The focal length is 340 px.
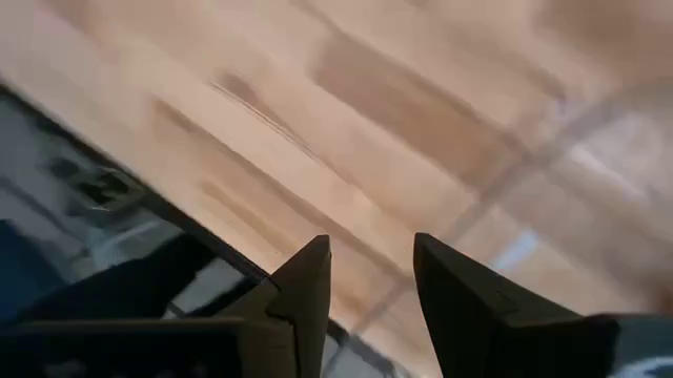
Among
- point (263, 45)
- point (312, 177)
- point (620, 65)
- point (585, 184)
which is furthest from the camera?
point (312, 177)

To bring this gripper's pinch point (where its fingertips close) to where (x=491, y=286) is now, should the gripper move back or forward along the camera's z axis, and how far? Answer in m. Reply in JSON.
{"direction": "back", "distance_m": 0.039}

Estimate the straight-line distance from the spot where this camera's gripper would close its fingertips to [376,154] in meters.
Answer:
0.157

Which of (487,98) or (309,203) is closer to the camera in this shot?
(487,98)

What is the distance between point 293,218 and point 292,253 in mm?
38

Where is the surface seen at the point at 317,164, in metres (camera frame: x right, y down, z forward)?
(-0.022, -0.020, 0.278)

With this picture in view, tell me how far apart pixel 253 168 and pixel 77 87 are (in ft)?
0.685

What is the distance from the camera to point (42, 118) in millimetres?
373

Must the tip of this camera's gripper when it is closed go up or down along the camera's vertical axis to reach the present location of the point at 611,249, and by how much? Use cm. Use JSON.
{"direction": "down", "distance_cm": 2.3}

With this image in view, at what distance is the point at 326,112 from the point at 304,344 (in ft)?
0.702

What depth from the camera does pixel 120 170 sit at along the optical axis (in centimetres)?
35.9

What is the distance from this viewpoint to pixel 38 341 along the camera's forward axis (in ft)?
0.114

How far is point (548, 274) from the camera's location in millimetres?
251

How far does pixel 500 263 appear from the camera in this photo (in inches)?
10.22

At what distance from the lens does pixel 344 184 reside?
0.277 meters

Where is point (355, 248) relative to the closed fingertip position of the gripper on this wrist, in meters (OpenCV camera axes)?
(0.000, 0.033, 0.188)

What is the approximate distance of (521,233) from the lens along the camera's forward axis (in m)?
0.246

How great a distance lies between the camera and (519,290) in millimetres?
68

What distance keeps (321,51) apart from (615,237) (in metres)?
0.238

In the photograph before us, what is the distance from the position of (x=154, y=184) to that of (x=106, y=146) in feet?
0.216

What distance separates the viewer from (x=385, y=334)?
32.5 centimetres

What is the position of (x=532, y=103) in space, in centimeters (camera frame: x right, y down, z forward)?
(11.9, -5.4, 21.3)

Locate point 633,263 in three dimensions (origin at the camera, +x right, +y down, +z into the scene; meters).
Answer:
(0.196, 0.050, 0.229)

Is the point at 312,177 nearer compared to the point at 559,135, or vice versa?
the point at 559,135

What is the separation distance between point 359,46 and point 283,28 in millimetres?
58

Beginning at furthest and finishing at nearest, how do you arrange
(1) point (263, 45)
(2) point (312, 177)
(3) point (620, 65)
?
(2) point (312, 177) → (1) point (263, 45) → (3) point (620, 65)
